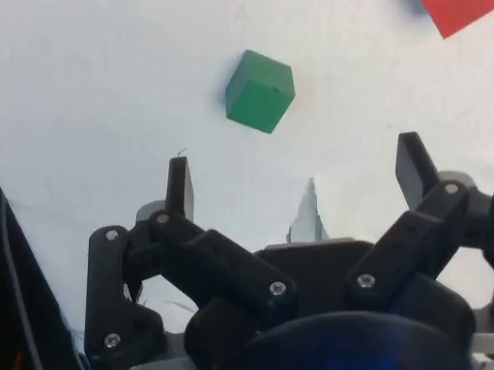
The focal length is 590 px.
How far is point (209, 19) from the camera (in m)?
0.547
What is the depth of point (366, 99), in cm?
60.6
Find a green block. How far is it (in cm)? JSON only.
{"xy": [261, 87], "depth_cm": 53.7}
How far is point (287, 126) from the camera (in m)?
0.633
